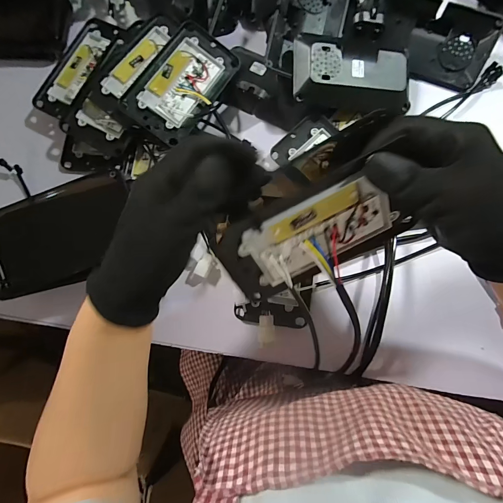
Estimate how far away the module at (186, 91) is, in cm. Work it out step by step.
Endpoints: (217, 41), (144, 128)
Physical size ≈ 14.8 cm
Apparent size = √((217 − 144)² + (128 − 41)²) = 114 px
Focal length ≈ 310 px
Distance = focal length × physical size / apparent size = 310 × 14.8 / 114 = 40.2 cm
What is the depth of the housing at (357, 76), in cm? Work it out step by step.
Endpoints: (292, 70), (408, 87)
Physical size ≈ 14.9 cm
Apparent size = √((408 − 292)² + (87 − 70)²) = 117 px
Distance = focal length × physical size / apparent size = 310 × 14.9 / 117 = 39.5 cm
